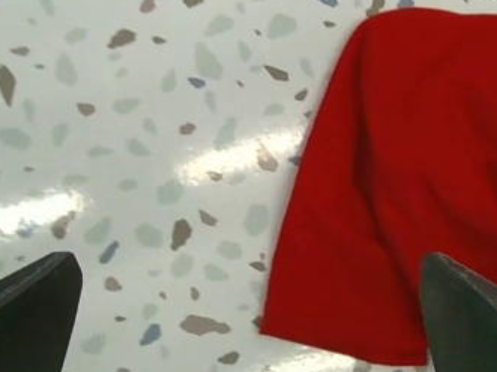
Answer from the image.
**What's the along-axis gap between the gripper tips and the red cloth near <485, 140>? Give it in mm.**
183 millimetres forward.

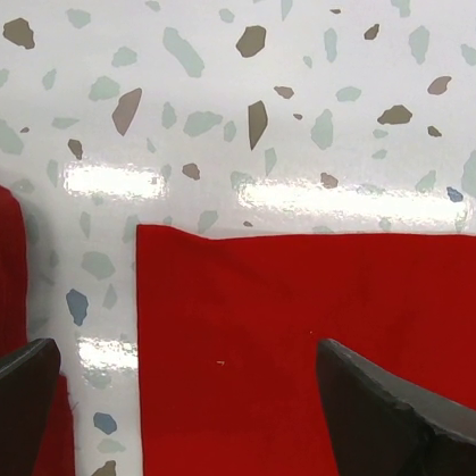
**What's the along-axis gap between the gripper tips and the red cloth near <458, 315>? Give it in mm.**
72 millimetres forward.

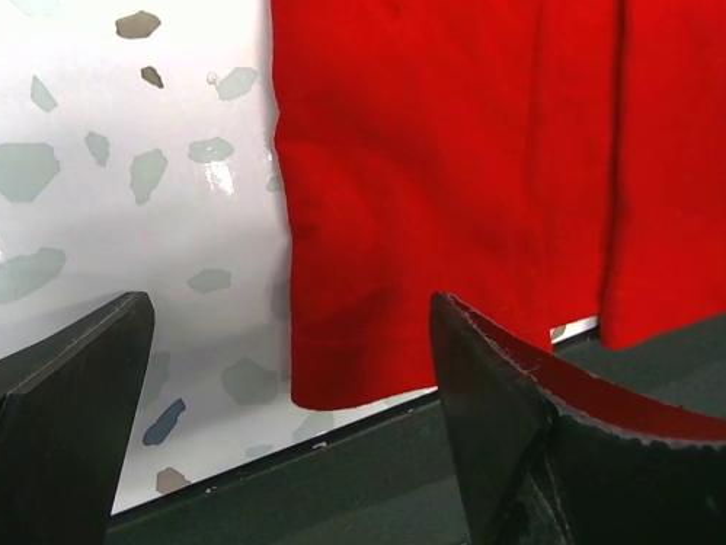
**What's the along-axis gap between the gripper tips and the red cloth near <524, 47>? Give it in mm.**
69 millimetres forward.

